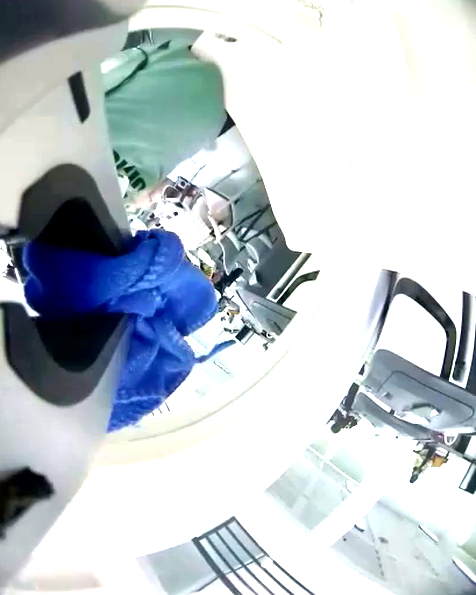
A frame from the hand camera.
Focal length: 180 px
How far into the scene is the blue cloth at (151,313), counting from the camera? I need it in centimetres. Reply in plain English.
9.4 cm from the camera.
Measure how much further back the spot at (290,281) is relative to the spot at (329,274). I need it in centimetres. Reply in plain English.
Depth difference is 66.0 cm.
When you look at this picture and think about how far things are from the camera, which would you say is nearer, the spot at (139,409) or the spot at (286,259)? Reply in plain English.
The spot at (139,409) is nearer the lens.
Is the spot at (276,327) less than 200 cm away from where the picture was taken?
Yes.
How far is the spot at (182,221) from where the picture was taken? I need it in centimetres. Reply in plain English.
It's 249.2 cm away.
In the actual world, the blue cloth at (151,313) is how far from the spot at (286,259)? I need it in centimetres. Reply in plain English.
That's roughly 112.5 cm.
